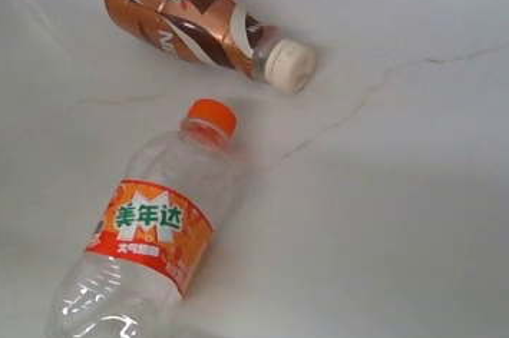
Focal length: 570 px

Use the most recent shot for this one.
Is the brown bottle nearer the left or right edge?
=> left
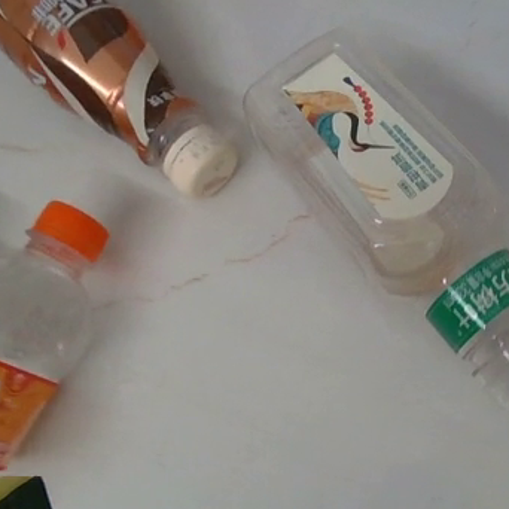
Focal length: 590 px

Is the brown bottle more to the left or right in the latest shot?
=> left
